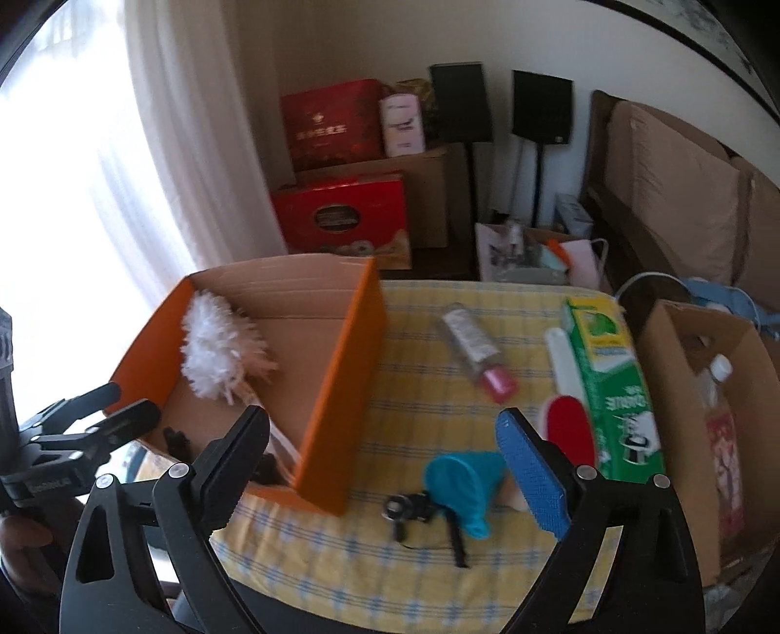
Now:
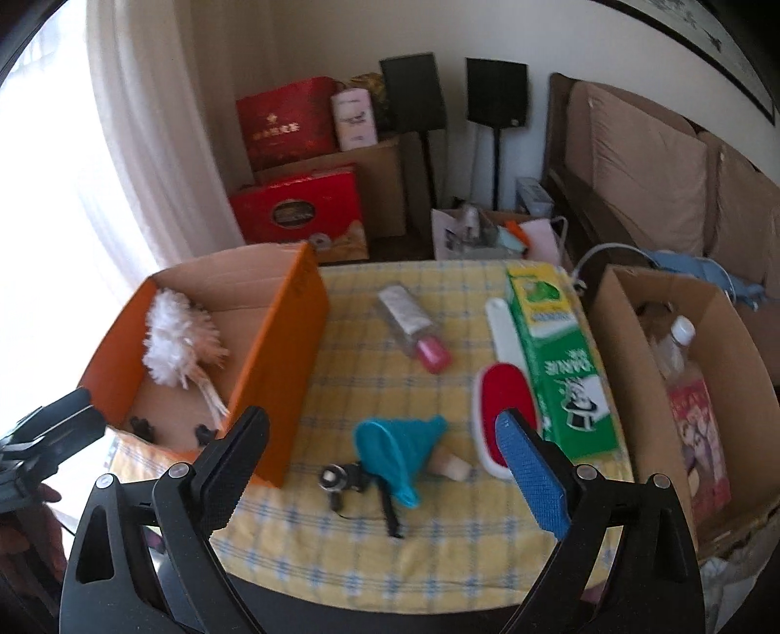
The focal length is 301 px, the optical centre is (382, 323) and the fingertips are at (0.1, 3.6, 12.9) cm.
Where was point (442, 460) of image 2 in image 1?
[509, 491]
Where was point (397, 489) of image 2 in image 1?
[467, 521]
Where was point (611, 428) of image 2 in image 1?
[660, 463]
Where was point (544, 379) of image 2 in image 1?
[604, 414]
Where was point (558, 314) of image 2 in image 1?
[617, 349]
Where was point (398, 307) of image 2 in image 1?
[463, 332]
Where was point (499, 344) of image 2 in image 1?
[559, 375]
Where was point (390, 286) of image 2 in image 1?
[454, 308]
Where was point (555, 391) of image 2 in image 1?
[614, 427]
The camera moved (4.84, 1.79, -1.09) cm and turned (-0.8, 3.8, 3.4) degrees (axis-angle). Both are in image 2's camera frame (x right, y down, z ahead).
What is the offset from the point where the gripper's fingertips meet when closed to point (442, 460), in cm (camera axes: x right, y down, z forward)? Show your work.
Match in image 1: (509, 491)
Lens distortion: too large to triangulate
Depth by eye ≈ 21.0 cm
Right of the camera ≈ 4.6 cm
Down from the camera ≈ 10.5 cm
From the fingertips = (right, down, depth) − fingertips = (4.6, 10.5, 21.0) − (0.1, 3.6, 12.9) = (4.5, 6.9, 8.1) cm
If I closed now, would that point be between the fingertips? no
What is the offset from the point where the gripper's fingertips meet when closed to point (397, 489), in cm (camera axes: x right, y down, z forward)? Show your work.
Match in image 1: (467, 521)
Lens distortion: too large to triangulate
Depth by eye ≈ 20.0 cm
Right of the camera ≈ 1.1 cm
Down from the camera ≈ 12.5 cm
From the fingertips = (right, down, depth) − fingertips = (1.1, 12.5, 20.0) − (0.1, 3.6, 12.9) = (1.0, 8.9, 7.1) cm
If I closed now, would that point be between the fingertips? no
